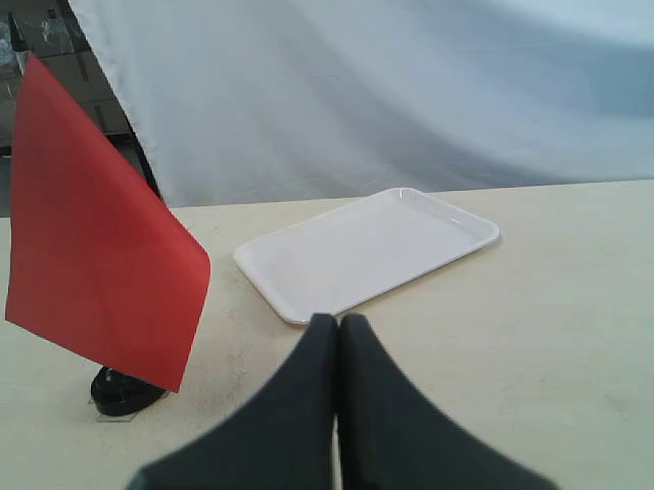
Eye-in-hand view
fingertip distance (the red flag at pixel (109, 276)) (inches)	11.0
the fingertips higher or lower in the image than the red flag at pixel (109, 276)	lower
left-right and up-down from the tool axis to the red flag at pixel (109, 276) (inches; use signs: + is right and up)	(-5.9, -3.3)
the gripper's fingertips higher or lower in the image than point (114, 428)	higher
